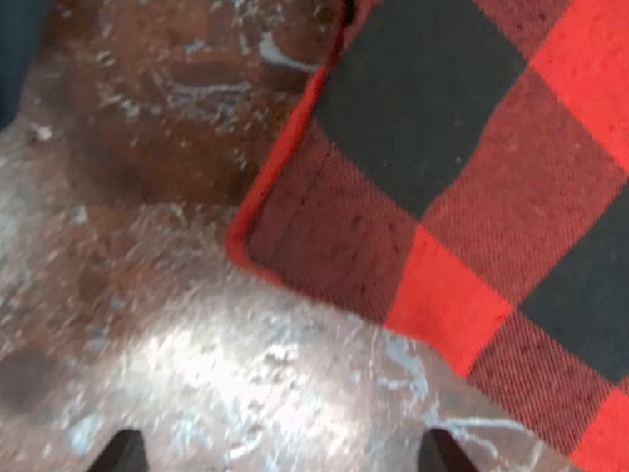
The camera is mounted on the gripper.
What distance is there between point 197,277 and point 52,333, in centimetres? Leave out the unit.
3.0

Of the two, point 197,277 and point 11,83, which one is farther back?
point 197,277

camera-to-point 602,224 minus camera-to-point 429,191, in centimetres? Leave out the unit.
2.2

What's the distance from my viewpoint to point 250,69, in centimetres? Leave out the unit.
10.6

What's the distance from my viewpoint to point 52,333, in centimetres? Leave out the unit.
11.3

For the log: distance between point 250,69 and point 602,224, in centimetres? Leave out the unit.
9.2

